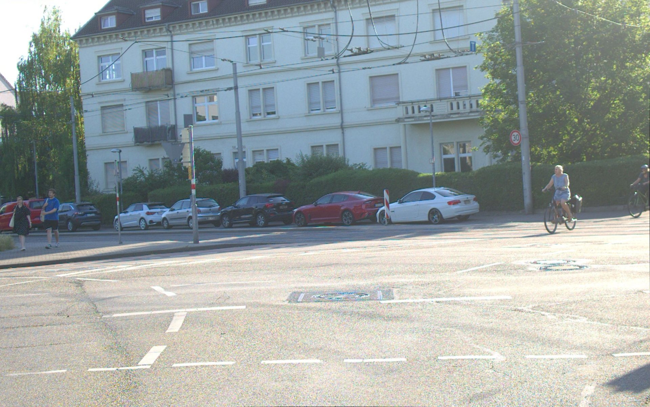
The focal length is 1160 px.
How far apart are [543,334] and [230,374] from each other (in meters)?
3.21

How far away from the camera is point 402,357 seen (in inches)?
376

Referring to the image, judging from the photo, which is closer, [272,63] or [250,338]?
[250,338]

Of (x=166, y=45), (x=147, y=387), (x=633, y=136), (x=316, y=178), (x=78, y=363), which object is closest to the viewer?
(x=147, y=387)

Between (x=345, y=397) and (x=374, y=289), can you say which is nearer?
(x=345, y=397)

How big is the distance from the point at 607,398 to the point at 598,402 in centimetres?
10

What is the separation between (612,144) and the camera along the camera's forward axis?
51.5m

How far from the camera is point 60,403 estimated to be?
8.08 metres

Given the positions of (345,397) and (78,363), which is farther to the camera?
(78,363)

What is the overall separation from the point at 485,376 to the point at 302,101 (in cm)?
6542

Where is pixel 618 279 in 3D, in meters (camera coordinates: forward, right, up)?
(15.20, 3.87, -1.04)

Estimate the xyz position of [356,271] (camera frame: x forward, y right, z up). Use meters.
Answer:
(17.90, 0.53, -1.10)

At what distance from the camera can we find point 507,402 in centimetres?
773

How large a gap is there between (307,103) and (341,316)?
61474 mm

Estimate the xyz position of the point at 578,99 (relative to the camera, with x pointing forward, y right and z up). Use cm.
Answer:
(4720, 1041, 403)

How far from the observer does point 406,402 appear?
7.83m

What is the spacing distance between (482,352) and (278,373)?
1.85m

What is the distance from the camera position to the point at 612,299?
13.0 m

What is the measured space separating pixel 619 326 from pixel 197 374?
4355mm

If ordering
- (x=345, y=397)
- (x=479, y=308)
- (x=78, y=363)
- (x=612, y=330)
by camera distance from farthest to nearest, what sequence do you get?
(x=479, y=308) > (x=612, y=330) > (x=78, y=363) > (x=345, y=397)

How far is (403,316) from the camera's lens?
12124mm

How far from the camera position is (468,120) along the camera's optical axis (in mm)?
67889

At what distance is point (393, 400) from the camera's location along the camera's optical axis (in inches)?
308
